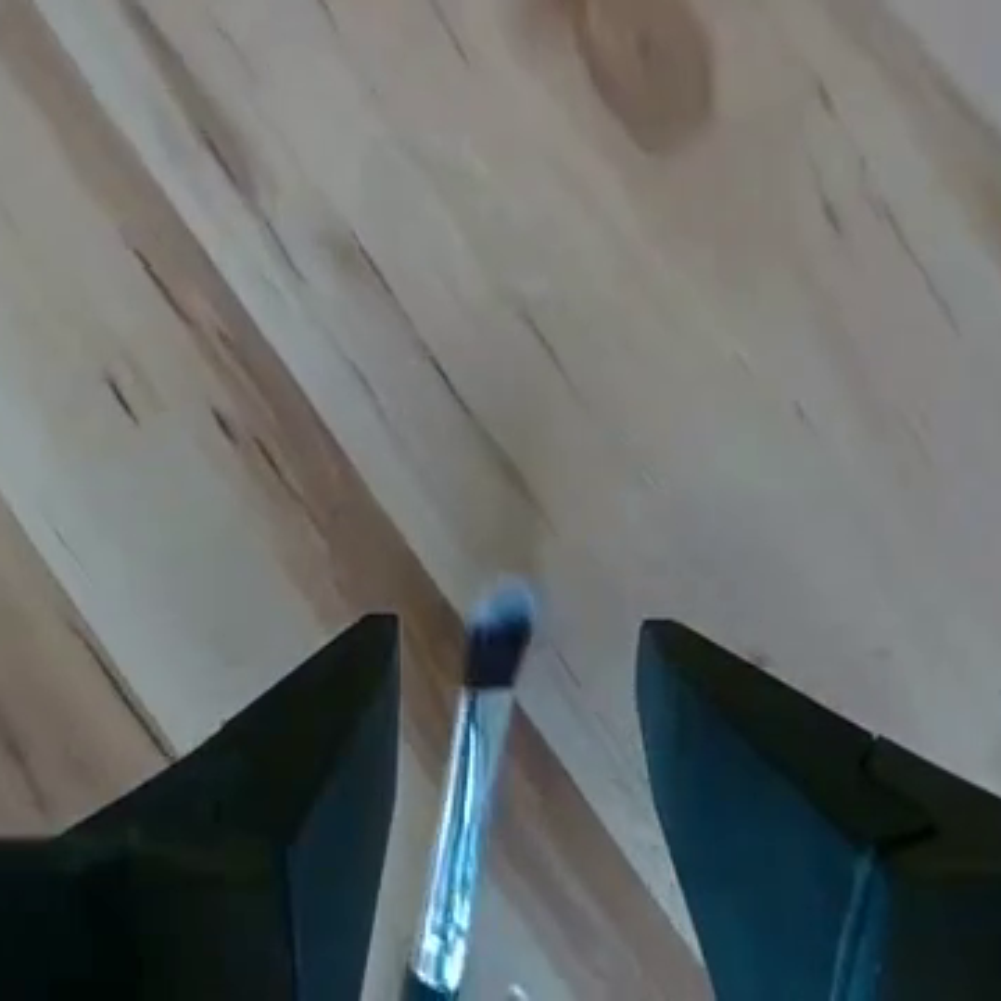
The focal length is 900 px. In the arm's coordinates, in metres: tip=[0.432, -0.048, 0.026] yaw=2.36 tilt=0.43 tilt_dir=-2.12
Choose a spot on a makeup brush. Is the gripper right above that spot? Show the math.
Makeup brush: at (468, 779)
Going straight down, the gripper lands at: (539, 655)
Error right in the picture ≈ -0.010 m
Error up in the picture ≈ -0.017 m
Picture right, in the arm's axes = (cos(yaw), sin(yaw)) = (cos(2.36), sin(2.36)) = (-0.710, 0.704)
Picture up, in the arm's axes = (-sin(yaw), cos(yaw)) = (-0.704, -0.710)
Move = error right · picture right + error up · picture up = -0.010 · (-0.710, 0.704) + (-0.017) · (-0.704, -0.710) = (0.019, 0.005) m
New position = tip + move = (0.432, -0.048) + (0.019, 0.005) = (0.451, -0.043) m
Length of the move = √(0.019² + 0.005²) = 0.01965 m
Lined up (within 0.02 m)? 0.01965 < 0.02, so yes
